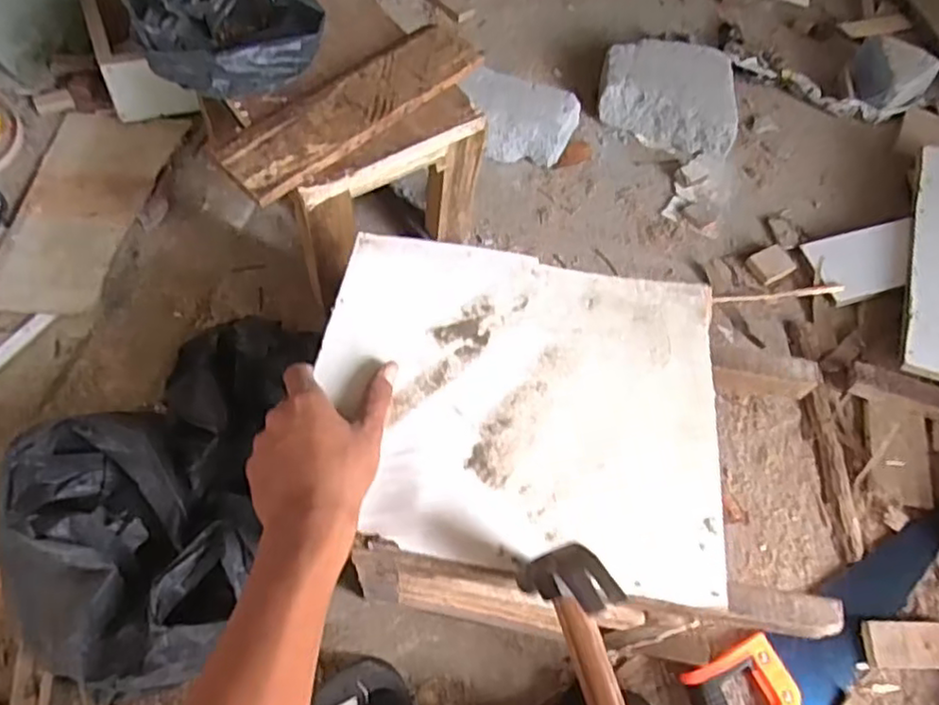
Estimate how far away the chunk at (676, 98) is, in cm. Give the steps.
Edges: (597, 105), (737, 105)
Actual size ≈ 22.2 cm
Size in the image = 737 − 597 = 140 px
Focal length ≈ 680 px
Distance = focal length × actual size ÷ size in the image = 680 × 22.2 ÷ 140 = 107.8 cm
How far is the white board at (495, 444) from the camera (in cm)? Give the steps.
Edges: (313, 374), (713, 374)
Actual size ≈ 30.6 cm
Size in the image = 713 − 313 = 400 px
Distance = focal length × actual size ÷ size in the image = 680 × 30.6 ÷ 400 = 52.0 cm
